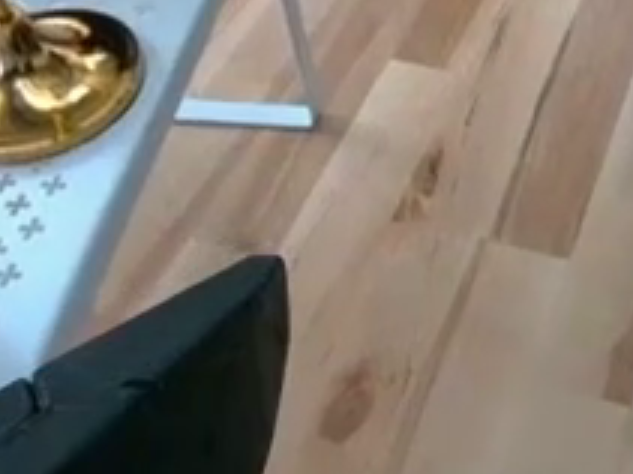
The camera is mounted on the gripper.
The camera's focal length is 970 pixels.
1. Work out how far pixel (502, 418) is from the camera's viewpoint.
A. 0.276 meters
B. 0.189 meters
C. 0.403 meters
C
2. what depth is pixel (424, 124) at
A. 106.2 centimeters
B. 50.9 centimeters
B
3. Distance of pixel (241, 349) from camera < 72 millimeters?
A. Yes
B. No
B
